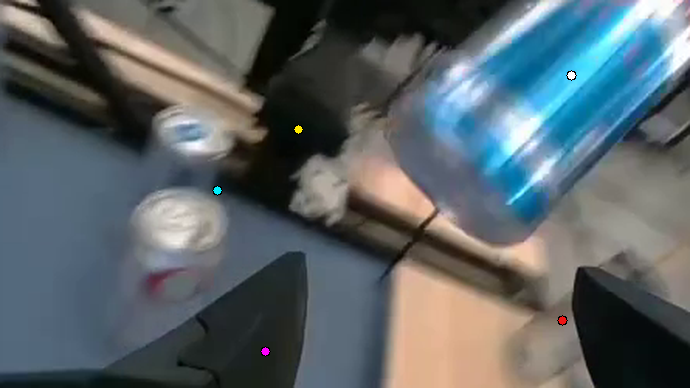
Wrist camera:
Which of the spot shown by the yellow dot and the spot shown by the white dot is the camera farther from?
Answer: spot shown by the yellow dot
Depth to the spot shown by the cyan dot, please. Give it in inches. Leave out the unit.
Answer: 21.4
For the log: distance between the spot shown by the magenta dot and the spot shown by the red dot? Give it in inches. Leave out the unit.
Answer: 16.5
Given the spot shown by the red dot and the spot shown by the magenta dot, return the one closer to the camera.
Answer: spot shown by the magenta dot
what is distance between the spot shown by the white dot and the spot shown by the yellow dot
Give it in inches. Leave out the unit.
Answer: 14.9
